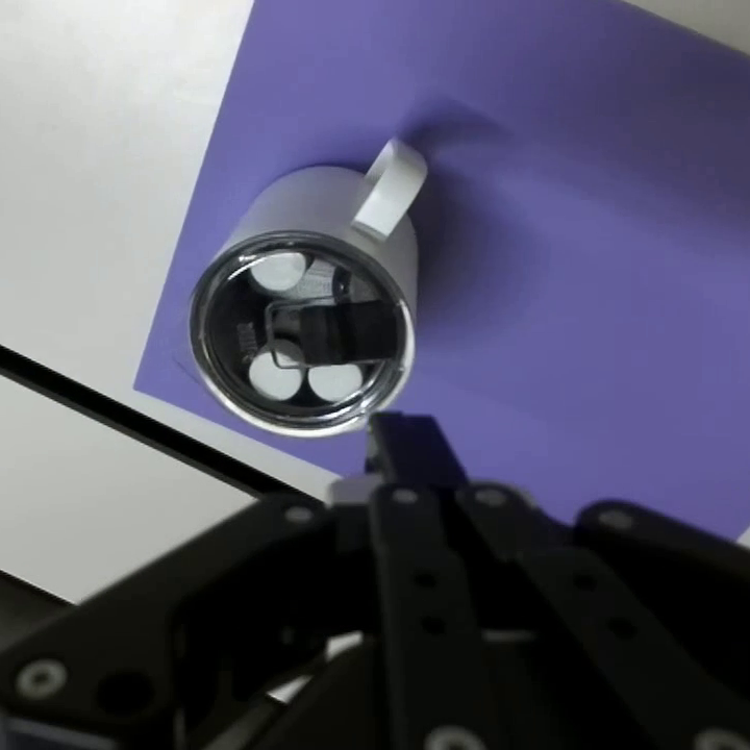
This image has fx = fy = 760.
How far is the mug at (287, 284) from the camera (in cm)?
27.6
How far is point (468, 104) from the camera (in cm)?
32.4
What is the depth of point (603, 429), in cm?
38.7
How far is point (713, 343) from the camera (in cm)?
35.4
